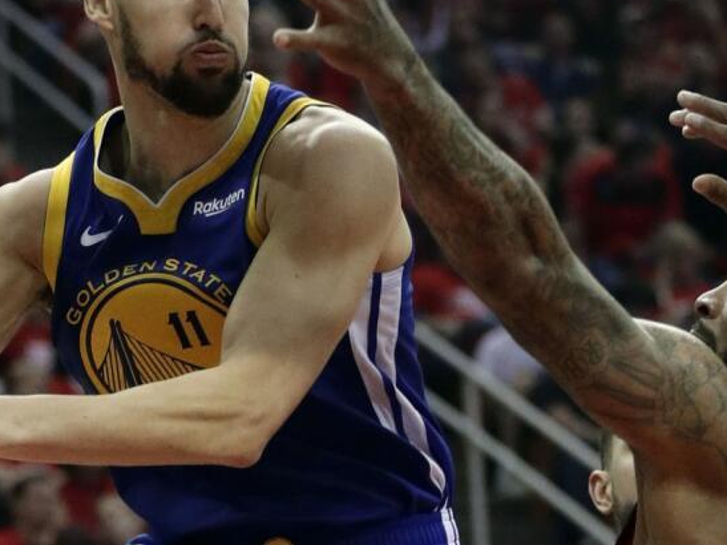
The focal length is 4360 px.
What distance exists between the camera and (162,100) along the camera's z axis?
8.29 meters

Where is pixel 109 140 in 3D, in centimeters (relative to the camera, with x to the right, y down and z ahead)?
(-51, -26, 871)

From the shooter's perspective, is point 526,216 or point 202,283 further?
point 202,283

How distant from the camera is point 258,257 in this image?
7.84 m

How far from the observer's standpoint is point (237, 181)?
8193mm

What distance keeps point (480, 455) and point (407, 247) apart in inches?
522

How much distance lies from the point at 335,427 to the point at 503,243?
5.99ft

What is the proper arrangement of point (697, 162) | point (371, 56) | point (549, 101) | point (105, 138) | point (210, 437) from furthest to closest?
1. point (549, 101)
2. point (697, 162)
3. point (105, 138)
4. point (210, 437)
5. point (371, 56)

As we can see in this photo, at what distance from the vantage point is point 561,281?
6520mm

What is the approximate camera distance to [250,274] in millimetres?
7787

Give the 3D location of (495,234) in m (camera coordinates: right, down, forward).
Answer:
(0.19, -0.06, 6.37)

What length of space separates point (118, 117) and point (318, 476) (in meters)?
1.07

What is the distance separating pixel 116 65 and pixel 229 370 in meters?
1.39

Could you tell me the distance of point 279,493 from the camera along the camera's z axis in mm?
8146

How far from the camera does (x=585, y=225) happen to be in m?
24.7

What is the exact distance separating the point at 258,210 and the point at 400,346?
466 mm

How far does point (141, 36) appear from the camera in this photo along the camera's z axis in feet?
27.2

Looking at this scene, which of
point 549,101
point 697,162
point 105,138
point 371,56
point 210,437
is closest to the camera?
point 371,56

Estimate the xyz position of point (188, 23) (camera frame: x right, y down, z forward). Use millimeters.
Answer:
(-328, -466, 8161)

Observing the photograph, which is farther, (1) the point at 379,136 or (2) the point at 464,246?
(1) the point at 379,136

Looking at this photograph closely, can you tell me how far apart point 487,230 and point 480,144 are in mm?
133

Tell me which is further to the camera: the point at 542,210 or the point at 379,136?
the point at 379,136

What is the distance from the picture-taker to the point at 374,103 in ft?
19.9
